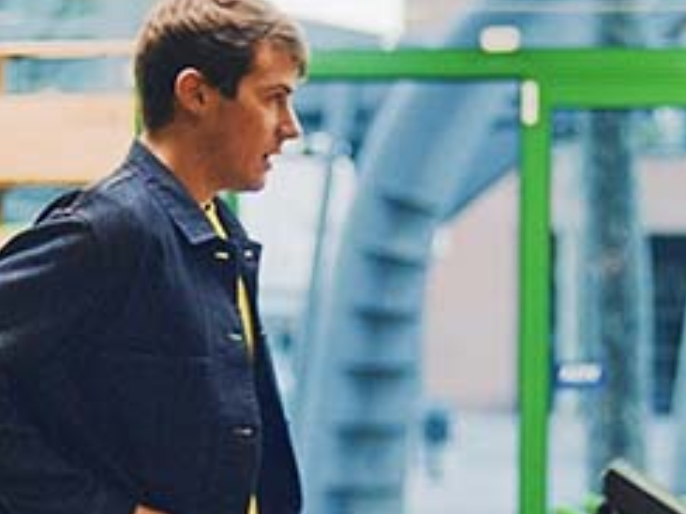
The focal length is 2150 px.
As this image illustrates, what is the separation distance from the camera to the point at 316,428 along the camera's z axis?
24.2 feet

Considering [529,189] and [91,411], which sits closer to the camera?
[91,411]

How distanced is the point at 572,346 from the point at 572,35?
1.01 m

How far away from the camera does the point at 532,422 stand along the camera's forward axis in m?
6.96

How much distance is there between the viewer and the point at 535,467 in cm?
696

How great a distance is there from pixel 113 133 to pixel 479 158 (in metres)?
1.27

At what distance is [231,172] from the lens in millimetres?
2988

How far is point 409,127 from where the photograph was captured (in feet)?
23.3

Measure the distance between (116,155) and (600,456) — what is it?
1850mm

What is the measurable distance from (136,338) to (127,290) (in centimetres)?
6

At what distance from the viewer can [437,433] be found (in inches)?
288

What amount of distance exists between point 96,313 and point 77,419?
0.14 meters

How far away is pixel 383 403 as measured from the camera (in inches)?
290

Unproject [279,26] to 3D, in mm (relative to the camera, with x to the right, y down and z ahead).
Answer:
(-87, -320, 2993)

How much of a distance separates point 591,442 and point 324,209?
3.88ft

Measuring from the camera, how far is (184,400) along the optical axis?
9.13 ft

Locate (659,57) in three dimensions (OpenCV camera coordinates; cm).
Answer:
(101, -64, 685)

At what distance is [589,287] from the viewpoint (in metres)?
7.03

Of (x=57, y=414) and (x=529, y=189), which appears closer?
(x=57, y=414)

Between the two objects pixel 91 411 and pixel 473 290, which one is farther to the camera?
pixel 473 290

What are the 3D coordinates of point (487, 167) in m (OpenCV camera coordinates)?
(0.48, -0.30, 7.08)
